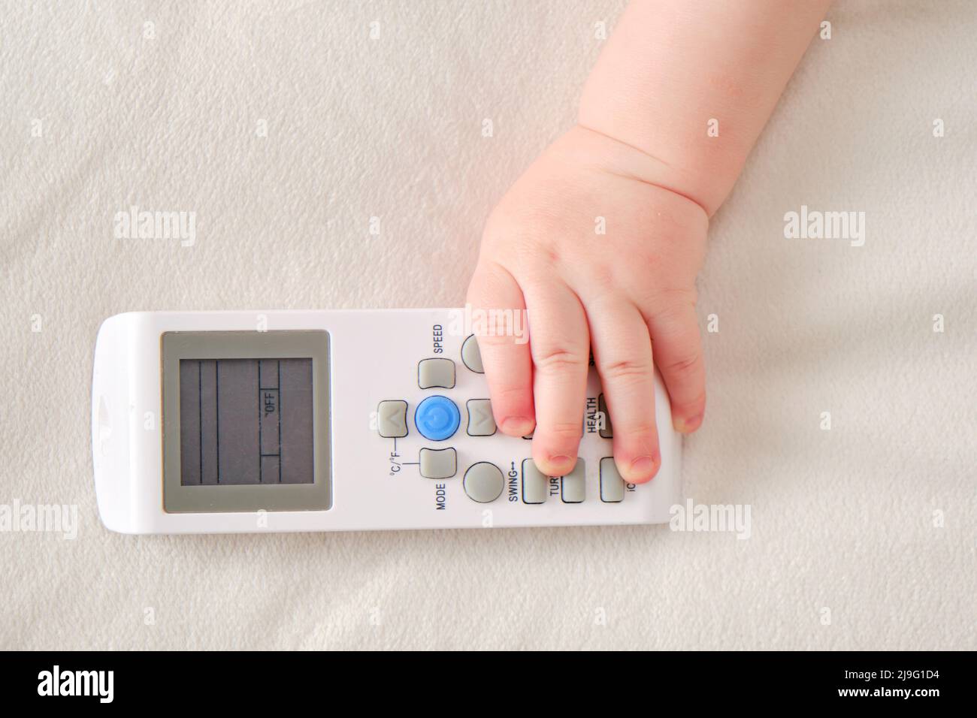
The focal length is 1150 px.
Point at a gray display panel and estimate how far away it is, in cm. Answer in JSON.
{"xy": [246, 420], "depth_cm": 25.2}
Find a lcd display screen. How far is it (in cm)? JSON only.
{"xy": [245, 421], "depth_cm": 25.2}
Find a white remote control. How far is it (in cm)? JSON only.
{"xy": [331, 431], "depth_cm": 25.3}
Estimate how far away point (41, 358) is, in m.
0.268
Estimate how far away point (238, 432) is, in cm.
25.2
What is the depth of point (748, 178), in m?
0.269
